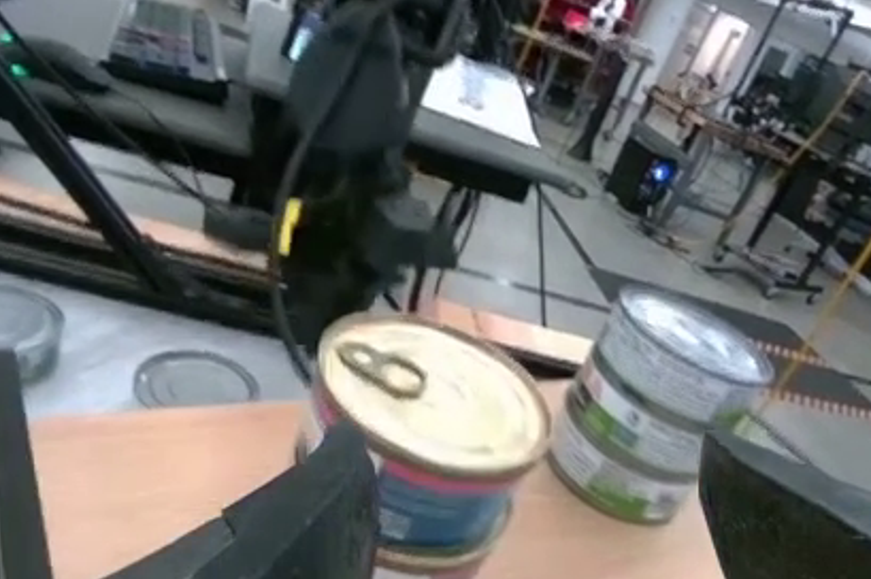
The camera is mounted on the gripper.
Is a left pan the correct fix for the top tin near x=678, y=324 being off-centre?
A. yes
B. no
B
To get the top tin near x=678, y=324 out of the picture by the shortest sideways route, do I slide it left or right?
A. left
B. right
B
